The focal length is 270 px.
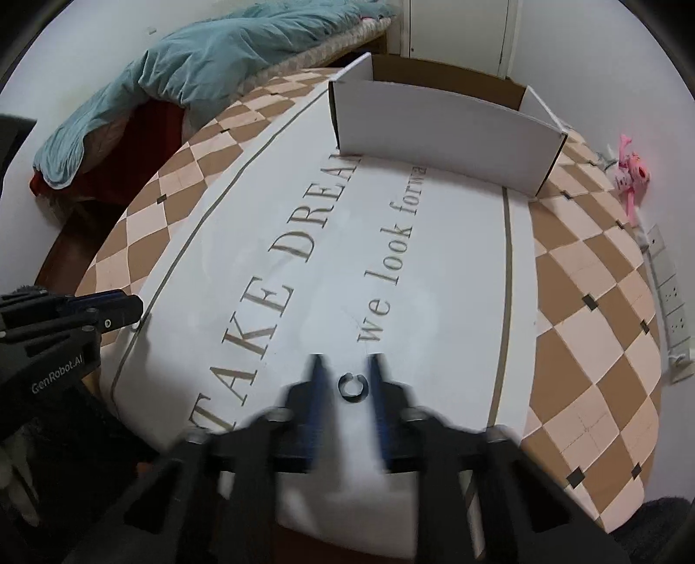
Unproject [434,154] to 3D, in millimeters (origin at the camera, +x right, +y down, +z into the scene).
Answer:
(71, -112, 185)

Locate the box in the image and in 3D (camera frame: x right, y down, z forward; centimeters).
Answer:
(442, 129), at (7.2, -12.3, 16.2)

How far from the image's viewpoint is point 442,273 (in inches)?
5.96

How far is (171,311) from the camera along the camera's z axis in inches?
5.97

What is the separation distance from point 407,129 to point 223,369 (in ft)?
0.677

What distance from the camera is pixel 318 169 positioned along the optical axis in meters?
0.204

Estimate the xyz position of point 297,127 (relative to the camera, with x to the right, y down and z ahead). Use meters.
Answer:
(-0.052, -0.179, 0.243)

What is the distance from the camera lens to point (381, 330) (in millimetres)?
138

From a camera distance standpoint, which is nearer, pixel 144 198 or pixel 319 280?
pixel 319 280

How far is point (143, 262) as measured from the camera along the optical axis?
17.5 cm

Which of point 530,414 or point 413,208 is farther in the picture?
point 413,208

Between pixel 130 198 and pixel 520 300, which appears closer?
pixel 520 300

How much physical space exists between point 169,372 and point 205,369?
0.092ft

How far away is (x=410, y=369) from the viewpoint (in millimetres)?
128

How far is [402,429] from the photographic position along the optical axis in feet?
0.258

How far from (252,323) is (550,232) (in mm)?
224

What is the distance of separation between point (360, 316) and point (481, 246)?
9.4cm

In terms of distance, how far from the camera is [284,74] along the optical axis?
36.5 centimetres
